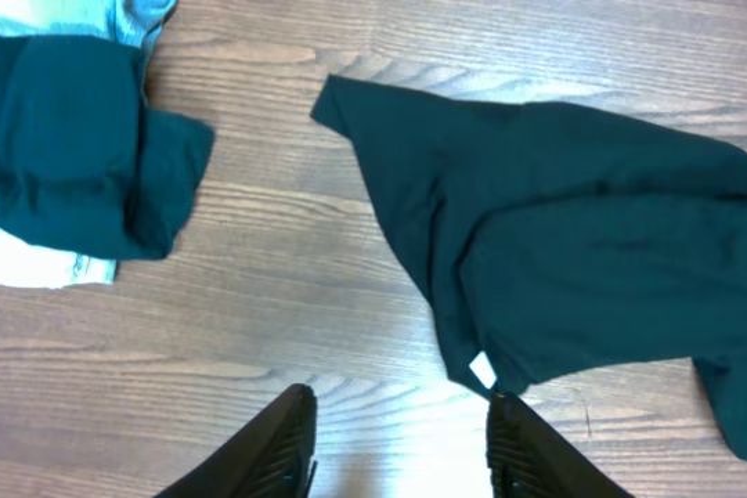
> The garment @ (605, 242) is the destination. Which way should the cloth @ (86, 163) be pushed: left or right? Answer in JSON.
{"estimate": "right"}
> In the camera image, is the garment @ (605, 242) up or down from the cloth @ (86, 163)? Answer in JSON.
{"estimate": "down"}
